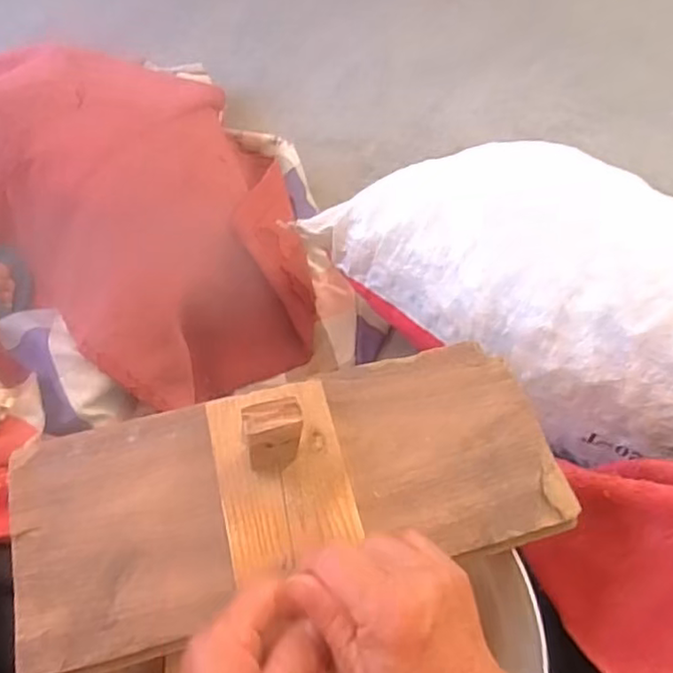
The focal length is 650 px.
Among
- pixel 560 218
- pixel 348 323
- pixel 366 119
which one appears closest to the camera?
pixel 560 218

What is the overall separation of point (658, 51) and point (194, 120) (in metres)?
0.994

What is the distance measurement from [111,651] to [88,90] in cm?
66.5

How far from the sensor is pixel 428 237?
728 mm

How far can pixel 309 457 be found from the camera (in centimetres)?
46.2

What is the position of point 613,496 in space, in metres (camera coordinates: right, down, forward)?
(0.220, 0.127, 0.527)

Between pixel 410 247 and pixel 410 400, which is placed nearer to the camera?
pixel 410 400

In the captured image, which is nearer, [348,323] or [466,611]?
[466,611]

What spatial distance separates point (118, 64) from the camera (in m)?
0.870

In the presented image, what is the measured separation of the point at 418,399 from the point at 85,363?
39.3 centimetres

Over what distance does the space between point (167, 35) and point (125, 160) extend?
614 mm

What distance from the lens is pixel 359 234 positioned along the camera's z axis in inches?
30.22

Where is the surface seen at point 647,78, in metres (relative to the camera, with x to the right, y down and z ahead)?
(0.595, -0.495, 1.251)

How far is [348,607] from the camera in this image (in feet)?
1.034

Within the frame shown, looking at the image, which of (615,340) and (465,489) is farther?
(615,340)

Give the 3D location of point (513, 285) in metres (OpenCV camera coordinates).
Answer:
(0.184, -0.054, 0.678)

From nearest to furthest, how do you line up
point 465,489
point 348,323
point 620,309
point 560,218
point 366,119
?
point 465,489 → point 620,309 → point 560,218 → point 348,323 → point 366,119

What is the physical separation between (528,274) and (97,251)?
0.463 meters

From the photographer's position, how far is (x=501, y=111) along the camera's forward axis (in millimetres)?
1161

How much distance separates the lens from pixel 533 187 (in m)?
0.758

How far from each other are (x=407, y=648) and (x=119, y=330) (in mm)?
500

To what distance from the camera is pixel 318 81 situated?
1.160 metres

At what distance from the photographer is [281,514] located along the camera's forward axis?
0.441m
